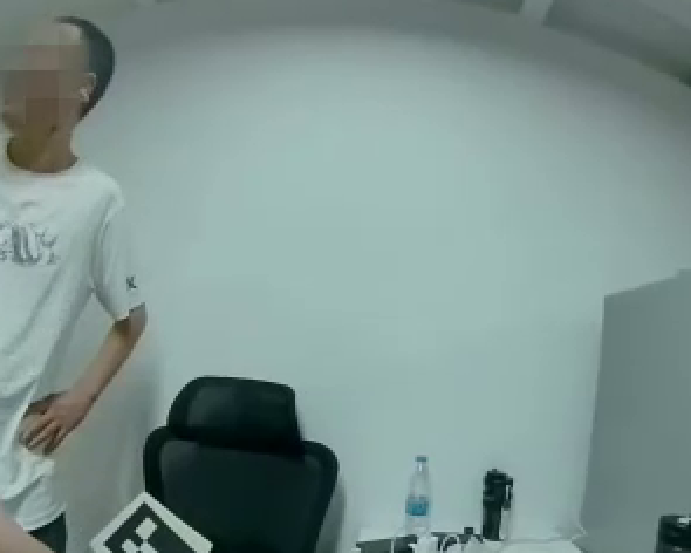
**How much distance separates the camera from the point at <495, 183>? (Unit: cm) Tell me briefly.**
Around 108.6 centimeters.

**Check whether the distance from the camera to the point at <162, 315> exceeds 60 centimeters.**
yes

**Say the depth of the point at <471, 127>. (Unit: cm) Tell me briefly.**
Maybe 116.5 centimeters.

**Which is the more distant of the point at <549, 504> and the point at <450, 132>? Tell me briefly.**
The point at <450, 132> lies farther out.

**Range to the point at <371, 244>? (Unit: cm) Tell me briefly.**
Close to 108.4 centimeters.

